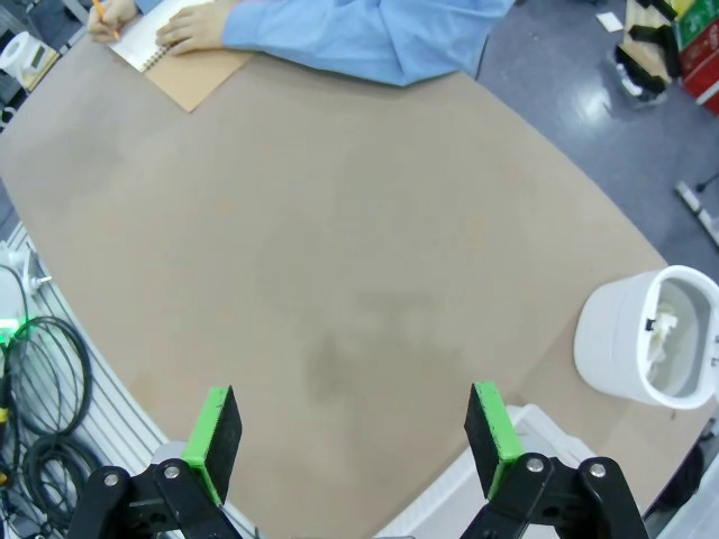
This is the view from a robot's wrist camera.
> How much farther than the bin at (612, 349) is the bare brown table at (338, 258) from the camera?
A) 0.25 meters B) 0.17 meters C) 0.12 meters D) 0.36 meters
C)
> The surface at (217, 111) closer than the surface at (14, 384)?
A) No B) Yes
B)
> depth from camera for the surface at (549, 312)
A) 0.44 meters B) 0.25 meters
A)
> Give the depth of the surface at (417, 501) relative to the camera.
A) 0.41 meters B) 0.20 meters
A)
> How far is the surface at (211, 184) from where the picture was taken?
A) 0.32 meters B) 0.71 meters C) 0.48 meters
C)
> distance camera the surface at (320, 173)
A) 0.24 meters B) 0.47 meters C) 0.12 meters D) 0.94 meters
B)
